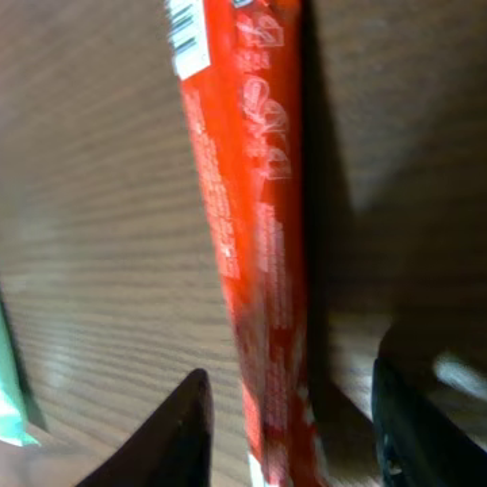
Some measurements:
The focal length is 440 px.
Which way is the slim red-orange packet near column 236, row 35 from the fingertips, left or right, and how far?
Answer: Left 8 millimeters.
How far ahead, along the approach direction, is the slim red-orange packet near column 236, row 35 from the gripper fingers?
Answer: 12 millimeters.
